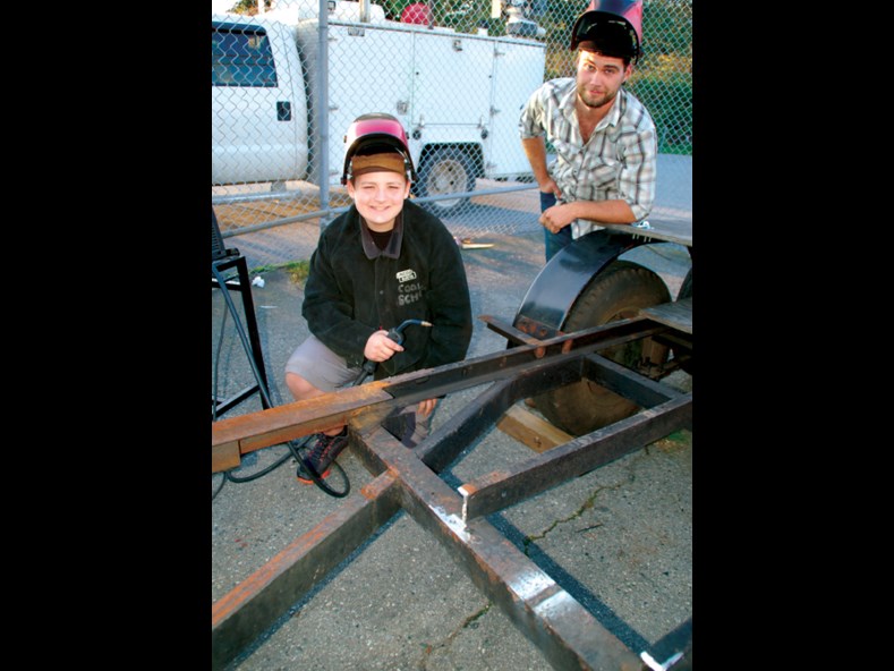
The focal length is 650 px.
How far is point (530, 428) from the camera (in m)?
3.312
